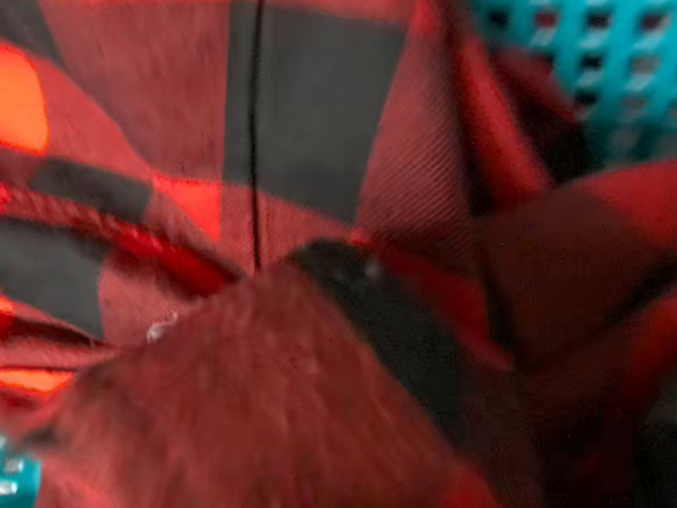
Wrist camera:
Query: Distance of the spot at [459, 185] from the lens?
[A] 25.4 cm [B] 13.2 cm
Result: [B]
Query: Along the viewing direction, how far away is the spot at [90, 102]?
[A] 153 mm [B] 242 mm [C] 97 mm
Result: [A]
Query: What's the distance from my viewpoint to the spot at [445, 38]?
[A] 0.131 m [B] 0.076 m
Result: [A]
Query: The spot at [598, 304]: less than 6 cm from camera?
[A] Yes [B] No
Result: [B]
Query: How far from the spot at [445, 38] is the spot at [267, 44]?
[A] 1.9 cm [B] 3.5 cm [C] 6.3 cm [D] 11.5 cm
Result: [B]
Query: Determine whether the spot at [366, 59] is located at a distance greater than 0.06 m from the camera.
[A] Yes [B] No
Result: [A]
